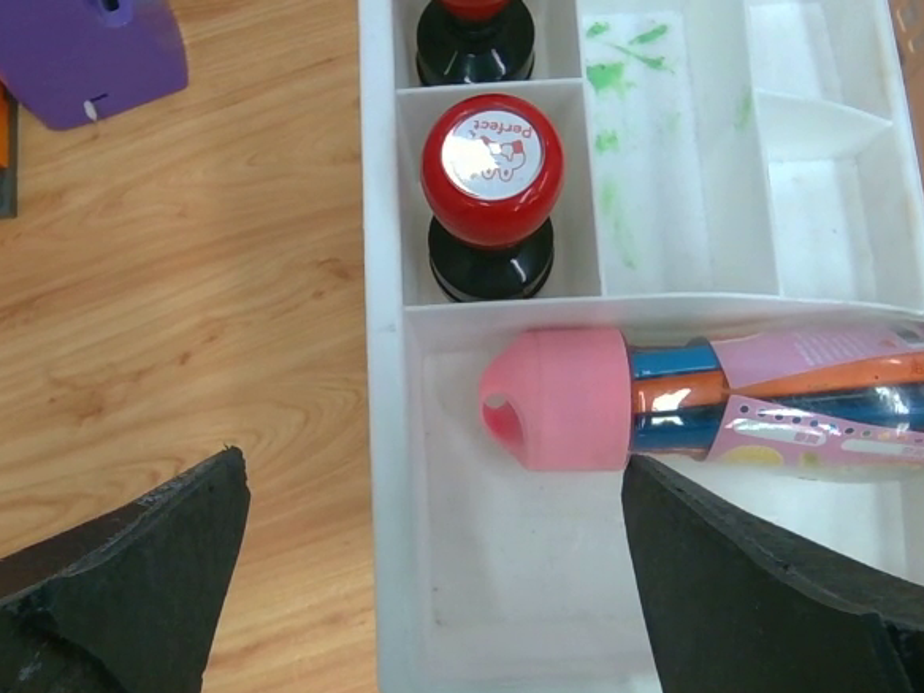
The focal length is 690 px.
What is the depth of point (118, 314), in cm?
45.3
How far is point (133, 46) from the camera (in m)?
0.430
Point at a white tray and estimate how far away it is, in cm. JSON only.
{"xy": [747, 214], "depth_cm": 21.0}
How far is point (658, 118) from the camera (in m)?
0.241
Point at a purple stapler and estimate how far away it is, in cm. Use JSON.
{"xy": [84, 56], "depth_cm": 42.3}
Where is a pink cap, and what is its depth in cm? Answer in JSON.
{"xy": [555, 384], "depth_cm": 18.6}
